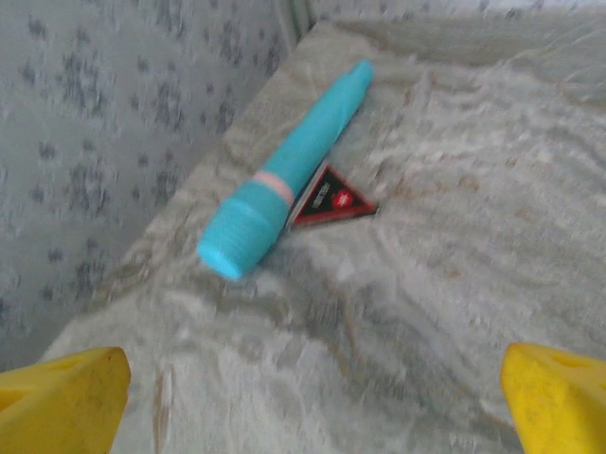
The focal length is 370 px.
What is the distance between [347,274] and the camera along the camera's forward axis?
0.808 feet

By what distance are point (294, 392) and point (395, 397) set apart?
5.5cm

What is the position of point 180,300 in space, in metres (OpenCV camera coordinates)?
(-0.087, 0.053, 0.268)

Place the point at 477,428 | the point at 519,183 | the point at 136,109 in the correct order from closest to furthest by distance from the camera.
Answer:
the point at 477,428, the point at 519,183, the point at 136,109

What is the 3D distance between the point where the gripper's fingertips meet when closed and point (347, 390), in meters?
0.13

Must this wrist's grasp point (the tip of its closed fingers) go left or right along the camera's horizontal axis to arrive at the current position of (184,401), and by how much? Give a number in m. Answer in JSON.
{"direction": "left", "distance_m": 0.072}

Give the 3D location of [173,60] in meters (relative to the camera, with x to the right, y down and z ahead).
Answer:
(-0.126, -0.166, 0.365)

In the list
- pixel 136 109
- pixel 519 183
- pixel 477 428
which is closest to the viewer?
pixel 477 428

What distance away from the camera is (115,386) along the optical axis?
0.293ft

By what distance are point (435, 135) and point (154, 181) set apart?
0.27m

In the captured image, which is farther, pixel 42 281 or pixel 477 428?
pixel 42 281

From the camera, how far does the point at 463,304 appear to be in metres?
0.22

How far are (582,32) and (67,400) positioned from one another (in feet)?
1.50

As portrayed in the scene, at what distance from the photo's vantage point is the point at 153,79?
0.35 meters

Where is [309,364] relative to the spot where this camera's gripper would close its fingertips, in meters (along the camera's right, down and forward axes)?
(0.003, 0.046, 0.124)

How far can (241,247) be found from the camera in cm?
24.7

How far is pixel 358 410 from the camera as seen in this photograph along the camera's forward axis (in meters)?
0.20

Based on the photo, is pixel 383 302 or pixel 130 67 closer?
pixel 383 302

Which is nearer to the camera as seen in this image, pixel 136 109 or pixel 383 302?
pixel 383 302

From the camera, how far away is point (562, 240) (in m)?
0.22

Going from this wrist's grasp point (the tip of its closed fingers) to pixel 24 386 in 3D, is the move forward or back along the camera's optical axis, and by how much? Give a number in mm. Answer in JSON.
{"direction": "back", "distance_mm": 21}

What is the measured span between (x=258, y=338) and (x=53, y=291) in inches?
7.72

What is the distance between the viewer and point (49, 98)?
278mm

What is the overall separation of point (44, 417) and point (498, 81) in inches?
14.94

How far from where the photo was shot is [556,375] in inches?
2.87

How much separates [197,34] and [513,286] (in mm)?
371

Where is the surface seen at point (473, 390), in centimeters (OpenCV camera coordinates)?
(8.8, 8.3, 18.8)
